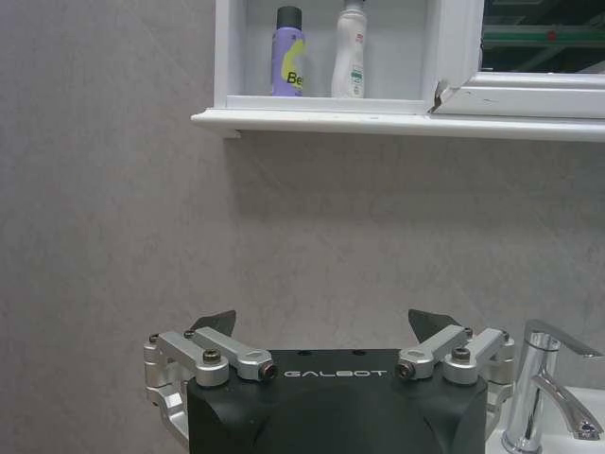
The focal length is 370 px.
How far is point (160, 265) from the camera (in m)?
0.63
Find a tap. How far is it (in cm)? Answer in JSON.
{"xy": [522, 437], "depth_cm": 52.2}
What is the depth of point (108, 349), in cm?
65.9
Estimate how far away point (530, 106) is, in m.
0.45
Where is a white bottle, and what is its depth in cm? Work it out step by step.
Pixel: (347, 80)
Edges: (338, 48), (363, 49)
Span in pixels = sqrt((363 - 338)^2 + (49 - 48)^2) = 25 px
Physical span: about 3.5 cm
Depth = focal length * physical span / span in pixels = 370 * 3.5 / 25 = 51.8 cm
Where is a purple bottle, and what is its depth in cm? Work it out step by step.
Pixel: (288, 44)
Edges: (272, 50), (304, 52)
Span in pixels = sqrt((304 - 272)^2 + (52 - 50)^2) = 32 px
Physical span: about 4.5 cm
Depth = focal length * physical span / span in pixels = 370 * 4.5 / 32 = 52.0 cm
